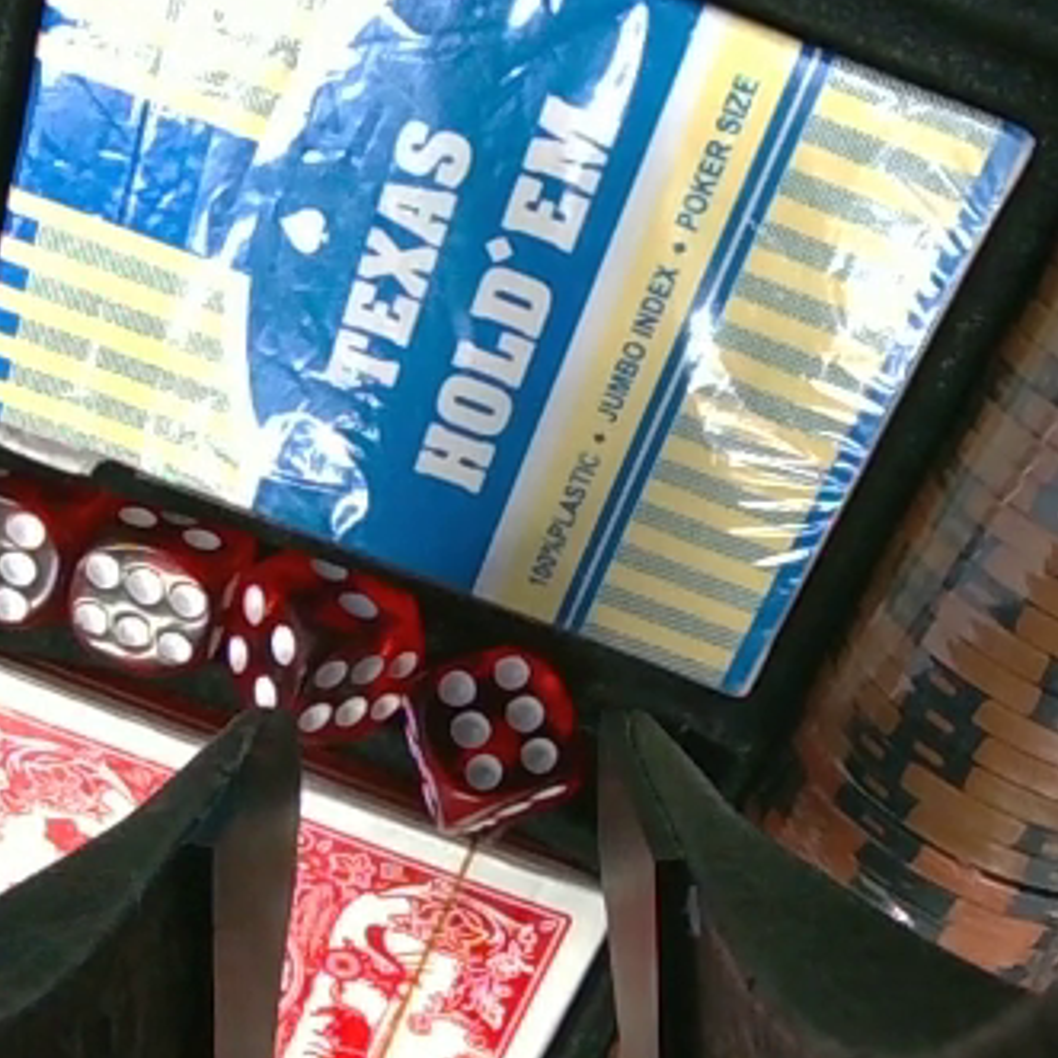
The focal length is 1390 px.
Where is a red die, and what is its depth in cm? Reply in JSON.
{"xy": [490, 730], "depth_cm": 15.9}
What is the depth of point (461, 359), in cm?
14.0
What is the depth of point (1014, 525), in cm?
12.8
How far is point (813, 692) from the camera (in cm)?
15.1
